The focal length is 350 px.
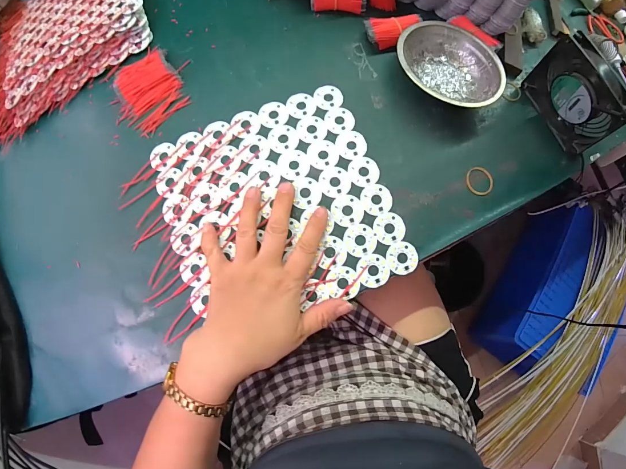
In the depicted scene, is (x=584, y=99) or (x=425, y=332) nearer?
(x=584, y=99)

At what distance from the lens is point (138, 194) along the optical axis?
326 millimetres

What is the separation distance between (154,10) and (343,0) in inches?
10.25

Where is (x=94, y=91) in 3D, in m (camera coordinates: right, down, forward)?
(-0.279, -0.176, 0.353)

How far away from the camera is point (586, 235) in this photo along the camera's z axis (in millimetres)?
848

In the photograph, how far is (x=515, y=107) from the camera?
0.379 m

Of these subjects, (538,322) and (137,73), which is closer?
(137,73)

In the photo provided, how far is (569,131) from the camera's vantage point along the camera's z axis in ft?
1.144

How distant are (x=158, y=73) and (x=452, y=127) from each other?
0.339 meters

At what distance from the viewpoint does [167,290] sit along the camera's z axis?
12.24 inches

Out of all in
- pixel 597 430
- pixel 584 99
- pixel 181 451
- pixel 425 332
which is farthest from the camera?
pixel 597 430

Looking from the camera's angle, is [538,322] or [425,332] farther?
[538,322]

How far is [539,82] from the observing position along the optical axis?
14.07 inches

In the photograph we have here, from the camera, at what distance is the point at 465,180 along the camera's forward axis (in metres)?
0.345

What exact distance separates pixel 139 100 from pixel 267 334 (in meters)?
0.289

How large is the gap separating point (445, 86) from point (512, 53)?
0.450 feet

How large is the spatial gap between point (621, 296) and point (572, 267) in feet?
0.783

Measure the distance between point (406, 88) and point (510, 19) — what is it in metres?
0.186

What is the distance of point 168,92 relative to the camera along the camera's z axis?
35.0cm

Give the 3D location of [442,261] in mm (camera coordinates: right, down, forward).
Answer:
(419, 90, 1085)

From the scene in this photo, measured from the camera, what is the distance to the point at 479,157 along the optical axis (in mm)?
355

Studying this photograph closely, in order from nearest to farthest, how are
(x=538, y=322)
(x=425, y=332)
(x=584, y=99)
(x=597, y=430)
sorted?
1. (x=584, y=99)
2. (x=425, y=332)
3. (x=538, y=322)
4. (x=597, y=430)

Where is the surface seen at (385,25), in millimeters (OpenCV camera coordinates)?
(81, -245, 352)
